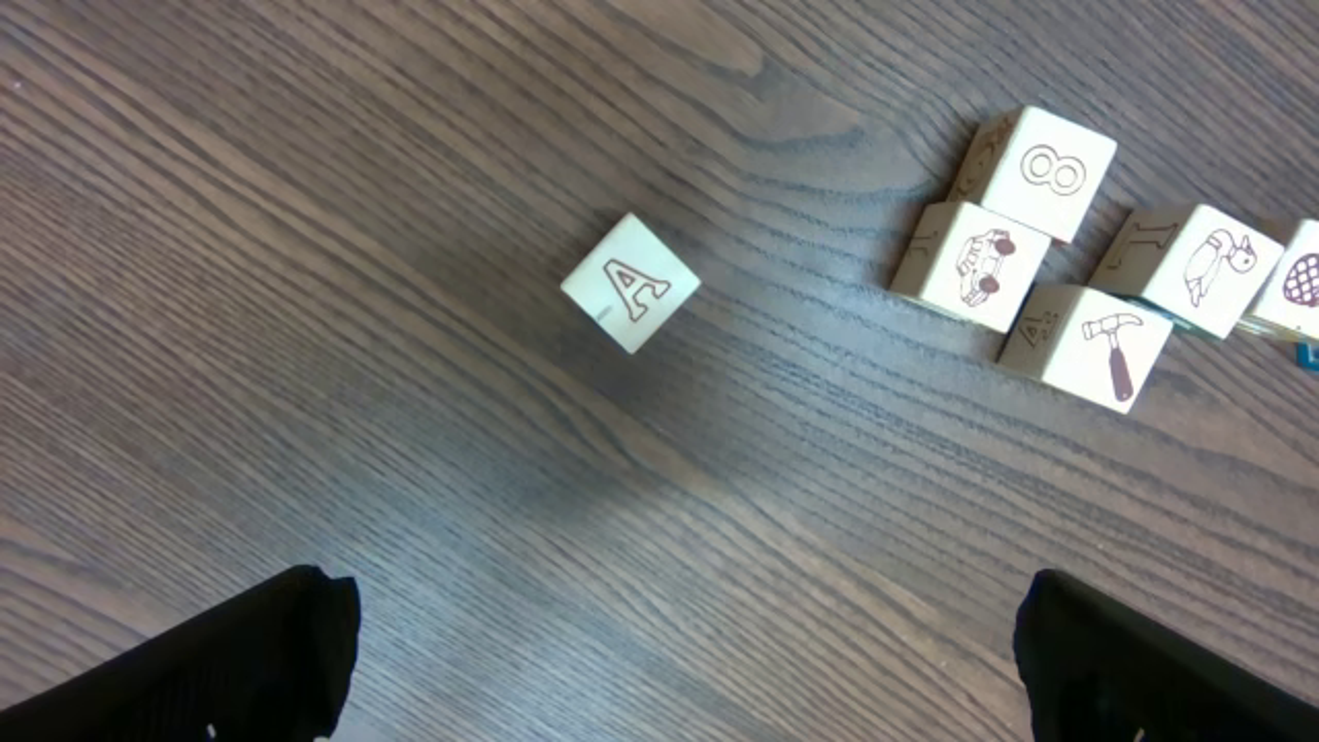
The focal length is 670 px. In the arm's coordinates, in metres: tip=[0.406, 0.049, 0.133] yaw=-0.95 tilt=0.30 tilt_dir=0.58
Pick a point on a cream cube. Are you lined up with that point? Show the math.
Cream cube: pixel (969, 268)
Spot straight below the gripper: (654, 409)
Offset right in the image ≈ 0.091 m
Offset up in the image ≈ 0.049 m
Image right, in the arm's axes = (cos(yaw), sin(yaw)) = (cos(-0.95), sin(-0.95)) = (0.582, -0.813)
Image up, in the arm's axes = (-sin(yaw), cos(yaw)) = (0.813, 0.582)
Move = offset right × image right + offset up × image up = 0.091 × (0.582, -0.813) + 0.049 × (0.813, 0.582) = (0.093, -0.045) m
Goal = tip + move = (0.406, 0.049) + (0.093, -0.045) = (0.499, 0.004) m
Length of the move = √(0.093² + (-0.045)²) = 0.103 m
Lined up (within 0.02 m)? 0.103 ≥ 0.02, so no
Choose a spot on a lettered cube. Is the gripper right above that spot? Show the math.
Lettered cube: pixel (1188, 260)
Spot straight below the gripper: (654, 409)
Offset right in the image ≈ 0.155 m
Offset up in the image ≈ 0.053 m
Image right, in the arm's axes = (cos(yaw), sin(yaw)) = (cos(-0.95), sin(-0.95)) = (0.582, -0.813)
Image up, in the arm's axes = (-sin(yaw), cos(yaw)) = (0.813, 0.582)
Move = offset right × image right + offset up × image up = 0.155 × (0.582, -0.813) + 0.053 × (0.813, 0.582) = (0.133, -0.095) m
Goal = tip + move = (0.406, 0.049) + (0.133, -0.095) = (0.539, -0.046) m
Length of the move = √(0.133² + (-0.095)²) = 0.163 m
Lined up (within 0.02 m)? 0.163 ≥ 0.02, so no
